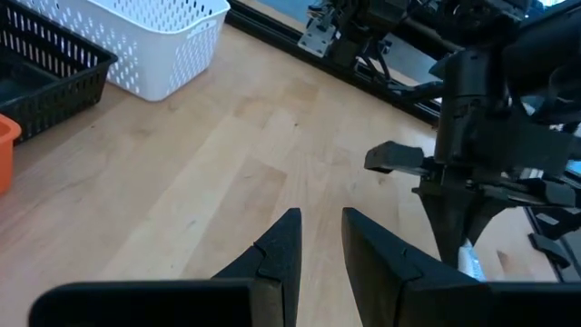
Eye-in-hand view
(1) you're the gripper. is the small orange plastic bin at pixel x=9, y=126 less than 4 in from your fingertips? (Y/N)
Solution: N
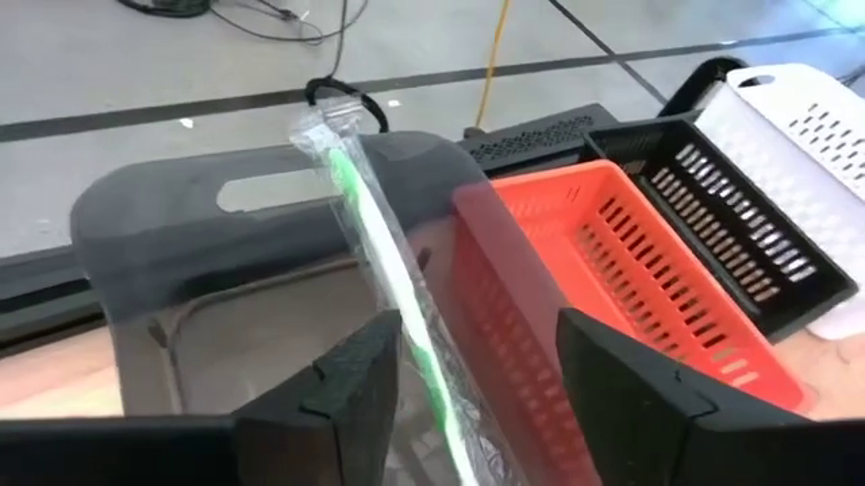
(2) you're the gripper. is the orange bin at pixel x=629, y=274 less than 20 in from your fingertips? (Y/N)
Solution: Y
